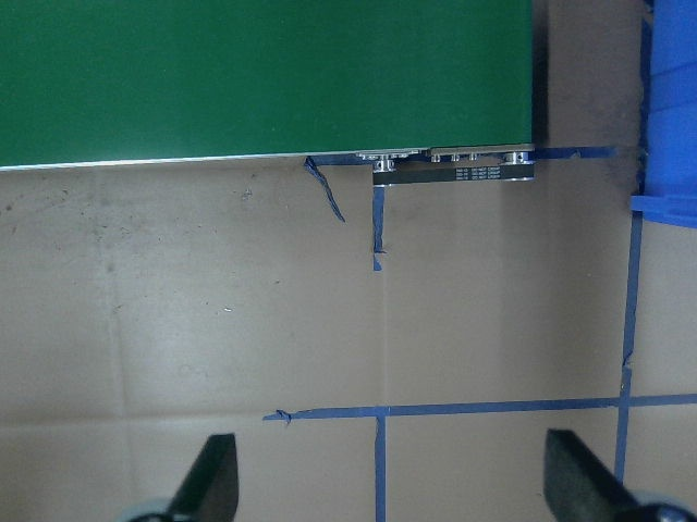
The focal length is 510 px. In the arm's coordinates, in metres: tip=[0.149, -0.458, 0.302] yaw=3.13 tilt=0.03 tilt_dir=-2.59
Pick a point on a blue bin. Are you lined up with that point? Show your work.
Blue bin: pixel (669, 200)
Spot straight below the gripper: (355, 292)
Offset right in the picture ≈ 0.253 m
Offset up in the picture ≈ 0.076 m
Picture right, in the arm's axes = (cos(yaw), sin(yaw)) = (cos(3.13), sin(3.13)) = (-1.000, 0.012)
Picture up, in the arm's axes = (-sin(yaw), cos(yaw)) = (-0.012, -1.000)
Move = offset right · picture right + offset up · picture up = 0.253 · (-1.000, 0.012) + 0.076 · (-0.012, -1.000) = (-0.254, -0.073) m
New position = tip + move = (0.149, -0.458) + (-0.254, -0.073) = (-0.105, -0.531) m
Distance to move = √((-0.254)² + (-0.073)²) = 0.264 m
Lined up (within 0.02 m)? 0.264 ≥ 0.02, so no
